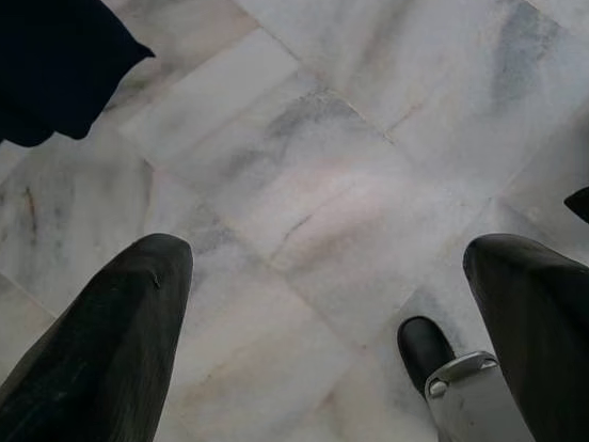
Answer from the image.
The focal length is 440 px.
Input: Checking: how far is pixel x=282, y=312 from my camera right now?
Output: 25.8 in
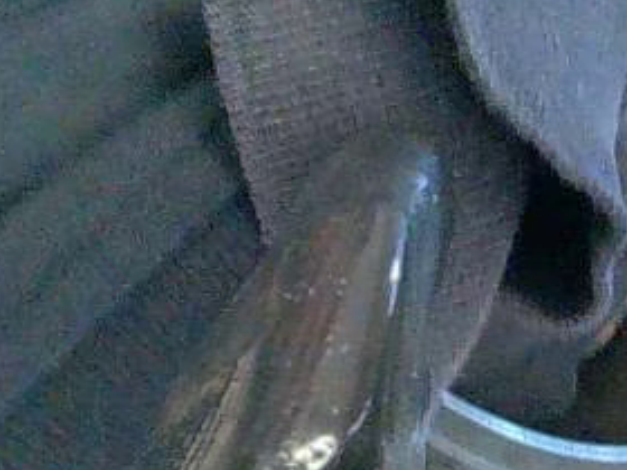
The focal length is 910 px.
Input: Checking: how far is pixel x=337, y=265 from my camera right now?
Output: 2.8 in
